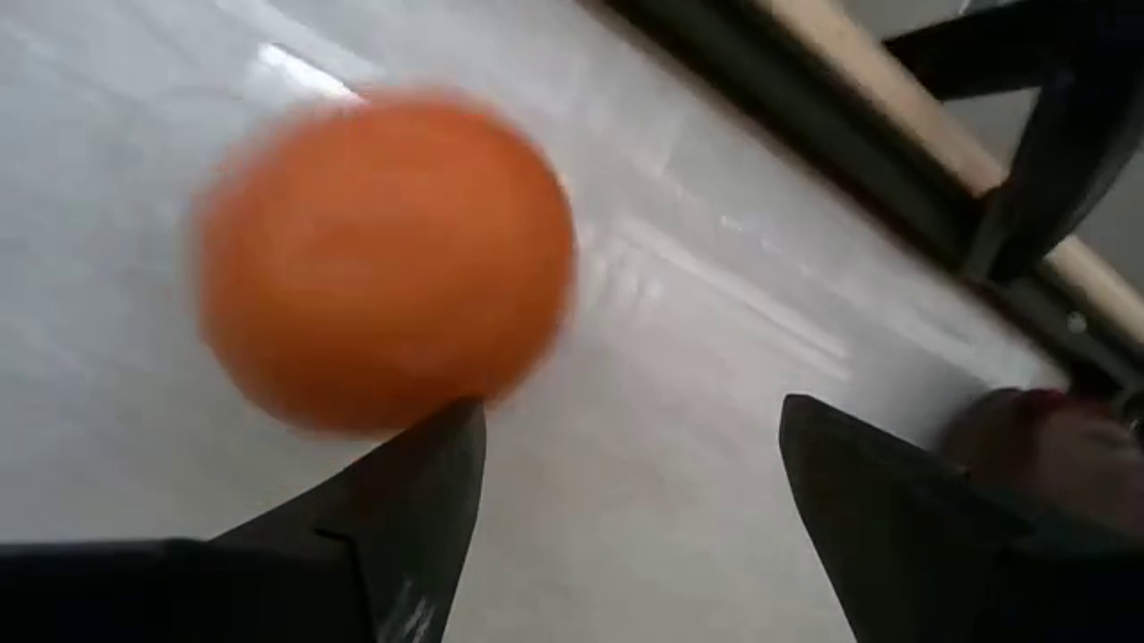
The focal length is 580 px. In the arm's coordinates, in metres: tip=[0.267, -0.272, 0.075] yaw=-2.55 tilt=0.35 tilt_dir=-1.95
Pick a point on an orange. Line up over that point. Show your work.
Orange: pixel (386, 238)
Where the gripper would land: (541, 345)
Error right in the image: about -0.043 m
Error up in the image: about 0.033 m
Image right, in the arm's axes = (cos(yaw), sin(yaw)) = (cos(-2.55), sin(-2.55)) = (-0.830, -0.558)
Image up, in the arm's axes = (-sin(yaw), cos(yaw)) = (0.558, -0.830)
Move = error right * image right + error up * image up = -0.043 * (-0.830, -0.558) + 0.033 * (0.558, -0.830) = (0.054, -0.003) m
Target = tip + move = (0.267, -0.272) + (0.054, -0.003) = (0.321, -0.275) m
Length of the move = sqrt(0.054^2 + (-0.003)^2) = 0.054 m
Lined up before the move (within 0.02 m)? 0.054 >= 0.02, so no
